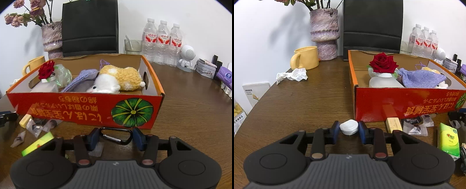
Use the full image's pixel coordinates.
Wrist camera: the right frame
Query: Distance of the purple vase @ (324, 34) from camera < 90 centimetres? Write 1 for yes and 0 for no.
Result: 1
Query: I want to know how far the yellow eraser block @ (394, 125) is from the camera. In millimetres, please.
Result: 159
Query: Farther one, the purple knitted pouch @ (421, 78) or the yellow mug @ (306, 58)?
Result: yellow mug
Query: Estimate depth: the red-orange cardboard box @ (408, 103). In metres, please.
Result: 0.155
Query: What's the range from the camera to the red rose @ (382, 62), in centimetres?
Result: 21.0
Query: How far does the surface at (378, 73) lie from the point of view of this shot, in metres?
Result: 0.225
